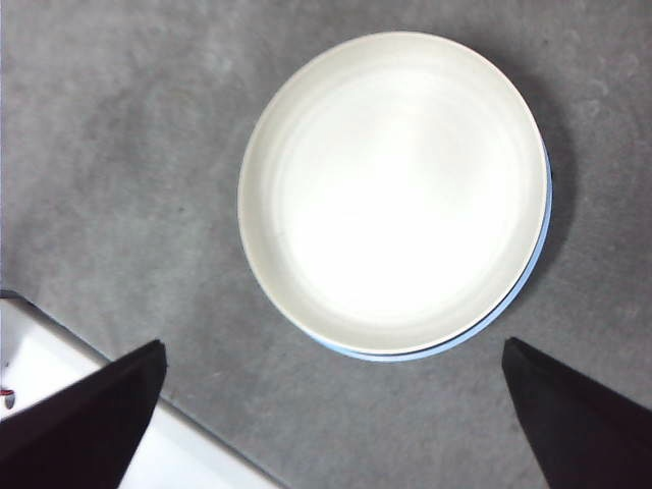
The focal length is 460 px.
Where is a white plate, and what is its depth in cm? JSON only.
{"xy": [392, 188], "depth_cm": 31.9}
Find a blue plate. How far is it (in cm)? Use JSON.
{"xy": [428, 352], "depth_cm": 27.3}
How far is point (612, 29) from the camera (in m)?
0.276
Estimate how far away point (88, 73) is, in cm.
50.7
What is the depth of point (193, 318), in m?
0.389
